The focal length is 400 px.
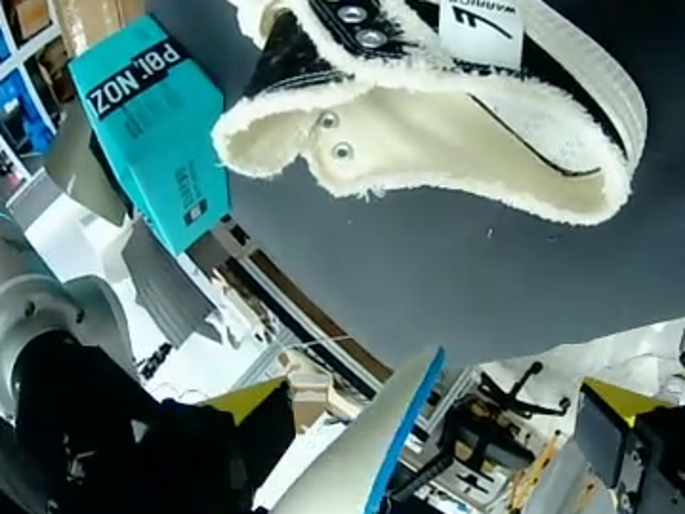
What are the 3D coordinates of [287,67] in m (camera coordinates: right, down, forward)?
(-0.023, -0.070, 0.139)

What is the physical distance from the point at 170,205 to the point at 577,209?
1.771 feet

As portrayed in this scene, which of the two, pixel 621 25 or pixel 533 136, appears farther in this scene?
pixel 533 136

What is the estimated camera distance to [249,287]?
139.7 centimetres

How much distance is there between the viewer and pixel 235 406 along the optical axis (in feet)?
0.28

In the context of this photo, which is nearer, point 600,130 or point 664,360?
point 600,130

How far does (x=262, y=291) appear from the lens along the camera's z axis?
139.1 cm

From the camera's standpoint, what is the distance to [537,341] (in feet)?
1.13

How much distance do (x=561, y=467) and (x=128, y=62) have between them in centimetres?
201.2

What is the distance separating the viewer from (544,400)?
2147 mm

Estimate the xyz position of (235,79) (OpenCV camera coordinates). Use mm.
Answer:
(-128, -194, 411)

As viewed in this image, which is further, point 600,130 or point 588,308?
point 588,308

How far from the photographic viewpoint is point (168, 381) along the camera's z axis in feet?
9.26

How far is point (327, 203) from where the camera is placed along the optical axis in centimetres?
44.8

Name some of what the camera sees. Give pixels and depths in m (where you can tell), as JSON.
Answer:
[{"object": "teal box", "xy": [157, 117], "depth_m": 0.425}, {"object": "insole", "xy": [365, 480]}]

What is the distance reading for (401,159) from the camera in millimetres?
190

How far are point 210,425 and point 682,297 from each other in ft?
0.87

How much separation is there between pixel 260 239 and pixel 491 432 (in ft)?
5.81
